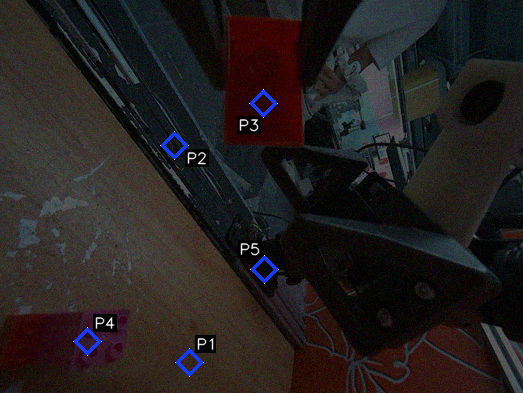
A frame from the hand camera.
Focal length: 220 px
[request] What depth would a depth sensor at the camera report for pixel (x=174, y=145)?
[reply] 357 millimeters
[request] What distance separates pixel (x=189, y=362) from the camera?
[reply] 290 millimeters
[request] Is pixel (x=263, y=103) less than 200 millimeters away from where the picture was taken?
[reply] yes
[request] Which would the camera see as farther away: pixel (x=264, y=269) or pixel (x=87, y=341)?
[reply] pixel (x=264, y=269)
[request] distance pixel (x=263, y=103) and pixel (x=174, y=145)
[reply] 304 millimeters
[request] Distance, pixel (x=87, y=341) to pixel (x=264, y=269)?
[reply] 339 millimeters
